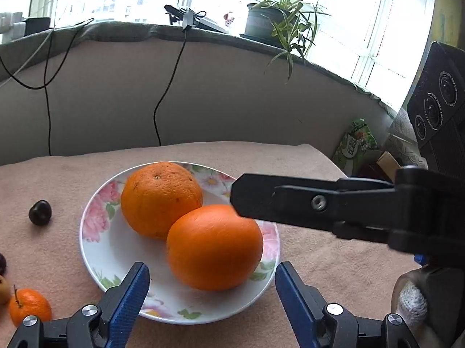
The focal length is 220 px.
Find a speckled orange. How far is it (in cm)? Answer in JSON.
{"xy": [161, 198], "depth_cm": 17.2}
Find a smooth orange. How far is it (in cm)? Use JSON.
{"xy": [214, 247], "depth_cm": 14.1}
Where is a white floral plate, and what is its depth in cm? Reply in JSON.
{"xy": [92, 252], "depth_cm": 15.4}
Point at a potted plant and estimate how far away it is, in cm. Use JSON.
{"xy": [275, 21], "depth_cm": 33.5}
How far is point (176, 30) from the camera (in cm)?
31.9
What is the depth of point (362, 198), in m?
0.05
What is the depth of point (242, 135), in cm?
55.8
